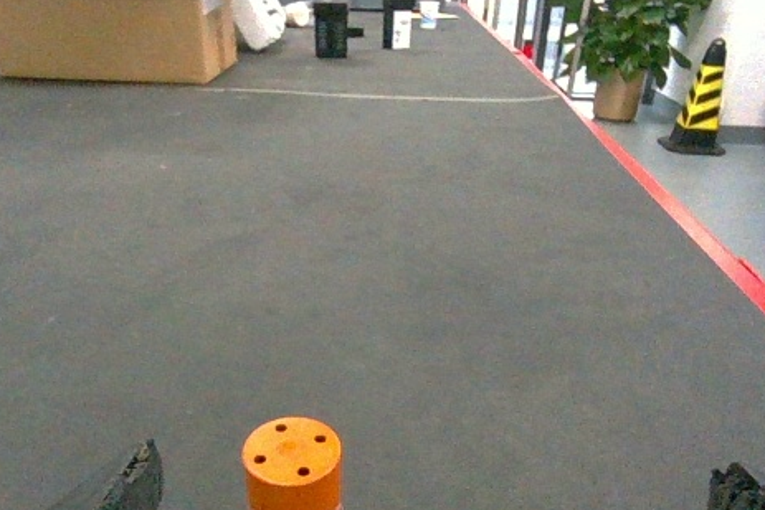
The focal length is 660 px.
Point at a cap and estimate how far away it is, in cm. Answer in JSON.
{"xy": [293, 507], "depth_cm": 29.0}
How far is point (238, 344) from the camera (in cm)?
52.6
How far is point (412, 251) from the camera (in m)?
0.693
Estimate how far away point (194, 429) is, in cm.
43.4
